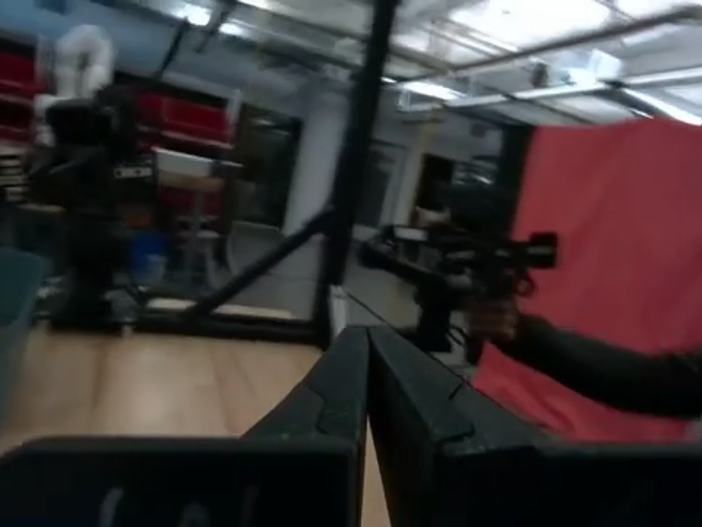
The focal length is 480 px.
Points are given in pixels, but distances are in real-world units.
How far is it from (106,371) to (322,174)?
181.97 inches

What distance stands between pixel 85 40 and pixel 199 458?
3.170 meters

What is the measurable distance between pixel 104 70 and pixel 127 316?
2478 millimetres

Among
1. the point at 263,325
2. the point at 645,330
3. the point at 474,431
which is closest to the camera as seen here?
the point at 474,431

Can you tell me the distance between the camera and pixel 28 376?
19.71 inches

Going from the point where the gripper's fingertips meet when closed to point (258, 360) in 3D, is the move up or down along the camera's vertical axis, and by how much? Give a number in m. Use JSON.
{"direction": "down", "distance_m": 0.122}

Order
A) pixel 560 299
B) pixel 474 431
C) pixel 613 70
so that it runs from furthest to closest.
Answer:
pixel 613 70 > pixel 560 299 > pixel 474 431

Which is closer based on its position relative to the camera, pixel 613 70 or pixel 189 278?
pixel 189 278

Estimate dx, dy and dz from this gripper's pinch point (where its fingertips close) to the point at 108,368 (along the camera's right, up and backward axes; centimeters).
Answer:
(-30.0, -10.7, -45.0)

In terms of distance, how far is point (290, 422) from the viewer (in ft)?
0.205

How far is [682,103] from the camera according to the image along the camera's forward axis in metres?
3.962

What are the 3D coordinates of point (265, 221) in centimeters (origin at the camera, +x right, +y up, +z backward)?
(-91.2, 43.9, -498.3)

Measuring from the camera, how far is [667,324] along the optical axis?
207.1 cm

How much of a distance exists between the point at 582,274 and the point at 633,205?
15.40 inches

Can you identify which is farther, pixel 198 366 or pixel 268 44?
pixel 268 44

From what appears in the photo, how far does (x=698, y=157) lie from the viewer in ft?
6.793

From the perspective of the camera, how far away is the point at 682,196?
2096 millimetres

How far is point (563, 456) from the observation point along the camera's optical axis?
35 millimetres

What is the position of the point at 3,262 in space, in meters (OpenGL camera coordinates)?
(-0.401, 0.001, -0.524)

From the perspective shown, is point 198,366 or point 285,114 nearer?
point 198,366

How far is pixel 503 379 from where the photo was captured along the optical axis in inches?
118.43

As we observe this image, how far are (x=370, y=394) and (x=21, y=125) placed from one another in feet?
12.429

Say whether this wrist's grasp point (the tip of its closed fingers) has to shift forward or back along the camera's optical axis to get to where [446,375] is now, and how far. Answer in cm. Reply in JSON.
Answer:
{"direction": "back", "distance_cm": 3.2}

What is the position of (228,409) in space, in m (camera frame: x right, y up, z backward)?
(-0.138, -0.164, -0.525)

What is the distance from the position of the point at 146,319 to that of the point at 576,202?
232.3 cm

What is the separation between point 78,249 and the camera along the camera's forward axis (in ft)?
2.035

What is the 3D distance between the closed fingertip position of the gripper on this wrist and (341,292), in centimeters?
68.9
